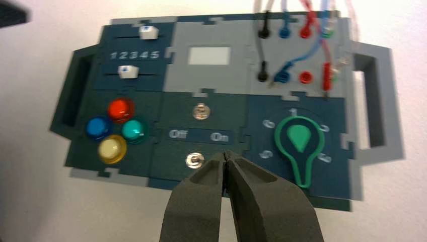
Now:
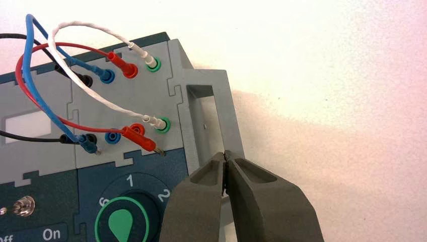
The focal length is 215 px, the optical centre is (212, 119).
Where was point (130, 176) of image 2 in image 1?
[293, 109]
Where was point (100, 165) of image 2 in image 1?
[269, 96]
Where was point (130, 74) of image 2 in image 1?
[306, 35]
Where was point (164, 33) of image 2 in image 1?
[337, 11]
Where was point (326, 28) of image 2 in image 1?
out of view
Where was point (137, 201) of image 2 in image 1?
[314, 123]
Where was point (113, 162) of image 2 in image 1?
[280, 96]
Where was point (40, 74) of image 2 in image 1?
[226, 21]
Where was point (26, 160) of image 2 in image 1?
[205, 79]
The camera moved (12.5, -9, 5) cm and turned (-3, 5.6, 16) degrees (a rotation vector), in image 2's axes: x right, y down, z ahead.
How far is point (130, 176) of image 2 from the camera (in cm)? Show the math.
In image 1: (293, 109)
Lens distortion: small
With the camera's turn undone = (293, 109) rotated by (3, -5.6, -16) degrees = (263, 80)
Parallax in x = 263 - 130 = 133 px
Pixels from centre = 263 - 212 = 51 px
Depth = (focal length × move right - pixels from centre × move ahead) / parallax = (215 × 12.5 - 51 × 5) / 133 = (2687.5 - 255) / 133 = 2432.5 / 133 = 18.3 cm
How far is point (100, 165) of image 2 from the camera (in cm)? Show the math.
In image 1: (269, 96)
Lens distortion: small
With the camera's turn undone = (269, 96) rotated by (3, -5.6, -16) degrees = (238, 73)
Parallax in x = 238 - 100 = 138 px
Pixels from centre = 238 - 212 = 26 px
Depth = (focal length × move right - pixels from centre × move ahead) / parallax = (215 × 12.5 - 26 × 5) / 138 = (2687.5 - 130) / 138 = 2557.5 / 138 = 18.5 cm
